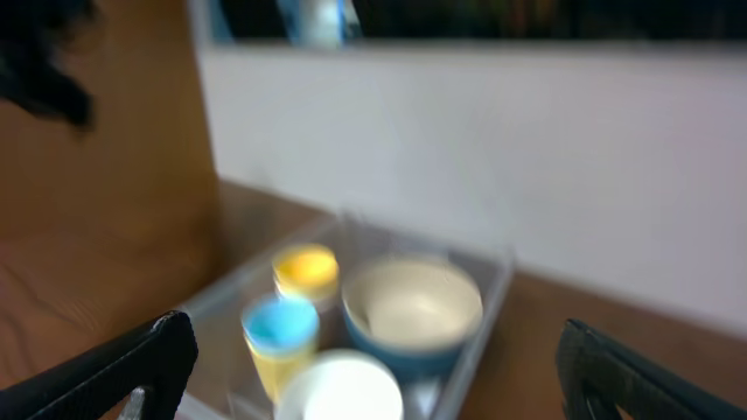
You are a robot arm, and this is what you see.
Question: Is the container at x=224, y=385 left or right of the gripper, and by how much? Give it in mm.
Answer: Left by 175mm

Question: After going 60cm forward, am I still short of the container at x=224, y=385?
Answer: Nope

